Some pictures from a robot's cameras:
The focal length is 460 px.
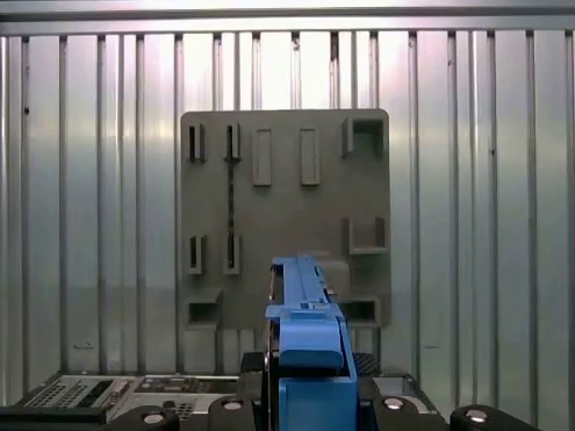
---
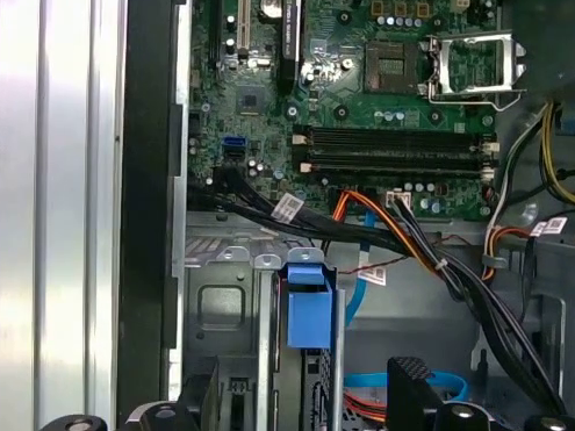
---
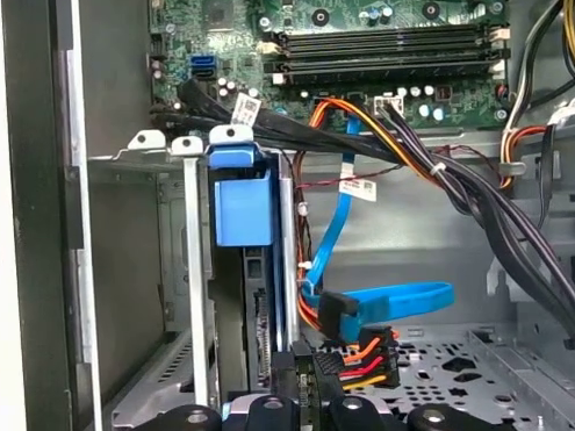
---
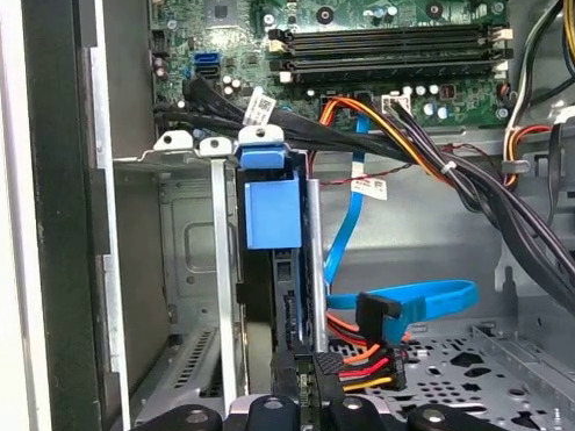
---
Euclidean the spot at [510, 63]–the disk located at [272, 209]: 24.0 cm
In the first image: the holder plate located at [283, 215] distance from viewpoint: 46.0 cm
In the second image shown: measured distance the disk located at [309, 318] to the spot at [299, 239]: 9.7 cm
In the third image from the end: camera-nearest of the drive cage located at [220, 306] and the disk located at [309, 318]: the disk
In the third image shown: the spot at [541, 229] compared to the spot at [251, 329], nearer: the spot at [251, 329]
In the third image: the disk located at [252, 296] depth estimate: 18.9 cm
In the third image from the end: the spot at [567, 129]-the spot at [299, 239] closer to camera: the spot at [299, 239]
